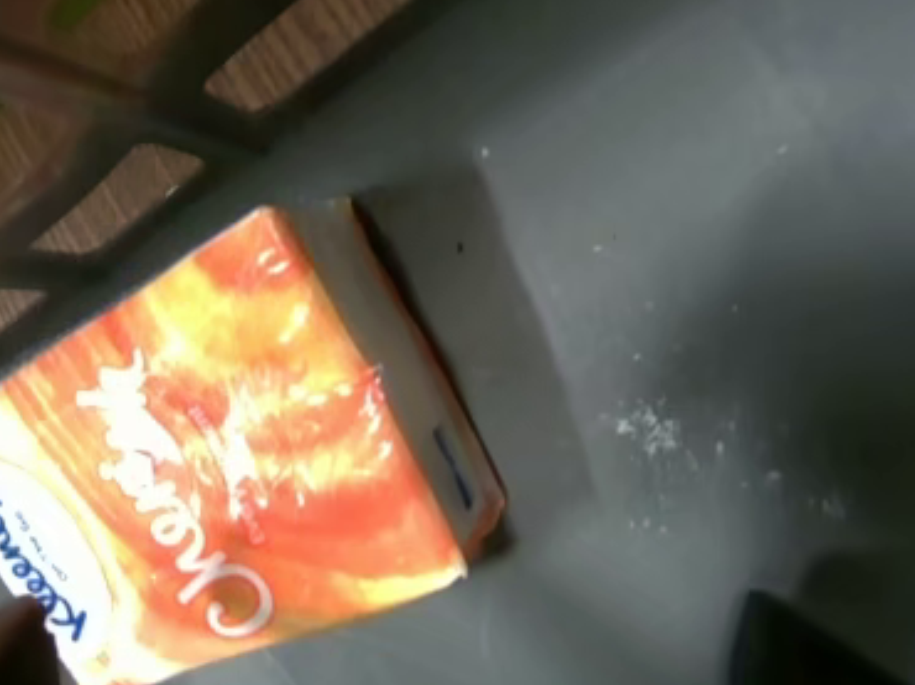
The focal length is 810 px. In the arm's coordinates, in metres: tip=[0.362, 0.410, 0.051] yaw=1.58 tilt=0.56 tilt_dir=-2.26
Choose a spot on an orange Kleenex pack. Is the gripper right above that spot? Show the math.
Orange Kleenex pack: at (211, 451)
Spot straight below the gripper: (472, 558)
Offset right in the picture ≈ -0.020 m
Offset up in the picture ≈ 0.021 m
Picture right, in the arm's axes = (cos(yaw), sin(yaw)) = (cos(1.58), sin(1.58)) = (-0.009, 1.000)
Picture up, in the arm's axes = (-sin(yaw), cos(yaw)) = (-1.000, -0.009)
Move = offset right × picture right + offset up × picture up = -0.020 × (-0.009, 1.000) + 0.021 × (-1.000, -0.009) = (-0.021, -0.020) m
New position = tip + move = (0.362, 0.410) + (-0.021, -0.020) = (0.341, 0.390) m
Length of the move = √((-0.021)² + (-0.020)²) = 0.029 m
Lined up (within 0.02 m)? 0.029 ≥ 0.02, so no
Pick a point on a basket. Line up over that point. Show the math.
Basket: at (889, 201)
Spot straight below the gripper: (472, 558)
Offset right in the picture ≈ 0.051 m
Offset up in the picture ≈ 0.053 m
Picture right, in the arm's axes = (cos(yaw), sin(yaw)) = (cos(1.58), sin(1.58)) = (-0.009, 1.000)
Picture up, in the arm's axes = (-sin(yaw), cos(yaw)) = (-1.000, -0.009)
Move = offset right × picture right + offset up × picture up = 0.051 × (-0.009, 1.000) + 0.053 × (-1.000, -0.009) = (-0.053, 0.051) m
New position = tip + move = (0.362, 0.410) + (-0.053, 0.051) = (0.309, 0.461) m
Length of the move = √((-0.053)² + 0.051²) = 0.074 m
Lined up already (within 0.02 m)? 0.074 ≥ 0.02, so no
